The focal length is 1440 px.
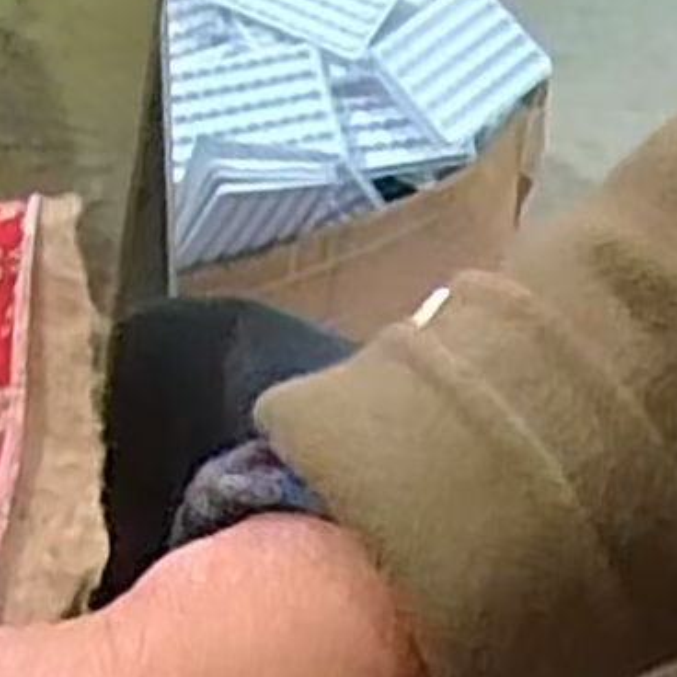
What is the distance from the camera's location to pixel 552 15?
148.0cm

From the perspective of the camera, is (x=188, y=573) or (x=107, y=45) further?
(x=107, y=45)

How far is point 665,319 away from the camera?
0.989ft

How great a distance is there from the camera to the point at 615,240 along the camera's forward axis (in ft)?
1.02

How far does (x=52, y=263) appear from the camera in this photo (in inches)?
16.36

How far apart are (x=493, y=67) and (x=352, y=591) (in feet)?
2.58

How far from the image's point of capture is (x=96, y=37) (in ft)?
1.60

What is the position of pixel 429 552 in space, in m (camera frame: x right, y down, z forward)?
(0.017, 0.039, 0.271)

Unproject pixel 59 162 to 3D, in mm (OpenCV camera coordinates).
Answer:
(-90, -57, 456)

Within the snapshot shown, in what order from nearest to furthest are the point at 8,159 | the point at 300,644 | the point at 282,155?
the point at 300,644, the point at 8,159, the point at 282,155

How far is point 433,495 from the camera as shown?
0.27 meters

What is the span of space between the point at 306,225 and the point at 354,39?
5.50 inches

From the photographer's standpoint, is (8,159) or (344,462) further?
(8,159)

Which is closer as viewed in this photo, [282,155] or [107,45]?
[107,45]

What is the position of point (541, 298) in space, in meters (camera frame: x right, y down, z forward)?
(0.041, -0.008, 0.299)

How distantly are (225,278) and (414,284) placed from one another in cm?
14.8

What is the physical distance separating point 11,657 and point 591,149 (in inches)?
46.92

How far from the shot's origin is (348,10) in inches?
39.23

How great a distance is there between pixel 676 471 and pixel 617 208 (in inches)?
2.48

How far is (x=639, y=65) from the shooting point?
1.46 m

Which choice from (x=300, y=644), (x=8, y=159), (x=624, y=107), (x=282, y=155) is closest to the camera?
(x=300, y=644)

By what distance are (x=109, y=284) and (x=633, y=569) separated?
7.94 inches

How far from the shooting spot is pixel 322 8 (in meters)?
0.99
